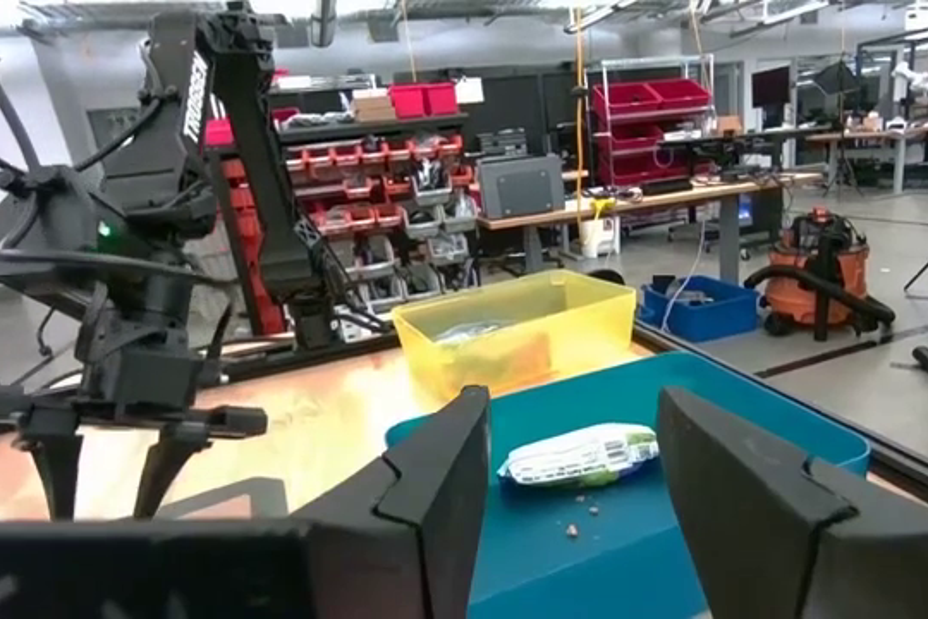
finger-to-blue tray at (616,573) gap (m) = 0.197
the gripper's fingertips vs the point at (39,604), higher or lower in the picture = higher
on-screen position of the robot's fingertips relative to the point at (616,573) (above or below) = above
